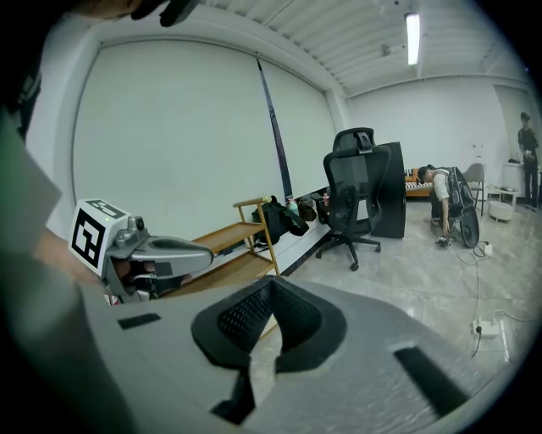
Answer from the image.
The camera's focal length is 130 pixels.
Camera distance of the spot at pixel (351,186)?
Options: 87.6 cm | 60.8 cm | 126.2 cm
87.6 cm
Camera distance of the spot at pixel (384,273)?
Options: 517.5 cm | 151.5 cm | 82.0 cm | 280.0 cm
82.0 cm
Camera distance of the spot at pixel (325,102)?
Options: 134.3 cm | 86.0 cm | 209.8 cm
209.8 cm
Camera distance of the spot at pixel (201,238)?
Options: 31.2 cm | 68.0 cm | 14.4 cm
68.0 cm
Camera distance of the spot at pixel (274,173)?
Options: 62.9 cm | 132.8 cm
132.8 cm
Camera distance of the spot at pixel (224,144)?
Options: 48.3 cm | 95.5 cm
95.5 cm
